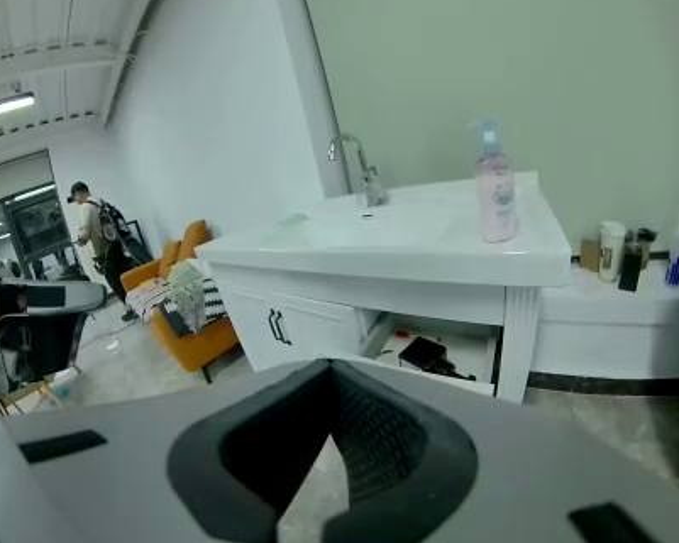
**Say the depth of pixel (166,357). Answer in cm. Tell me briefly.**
The z-distance from the camera to pixel (166,357) is 168.9 cm.

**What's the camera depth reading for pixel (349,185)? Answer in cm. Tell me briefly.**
The camera sees pixel (349,185) at a depth of 115.3 cm.

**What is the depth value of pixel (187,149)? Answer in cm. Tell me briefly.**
In this image, the depth of pixel (187,149) is roughly 155.4 cm.

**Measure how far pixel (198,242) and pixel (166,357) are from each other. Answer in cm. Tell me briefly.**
The actual distance between pixel (198,242) and pixel (166,357) is close to 90.4 cm.

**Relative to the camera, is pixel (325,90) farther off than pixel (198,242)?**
No

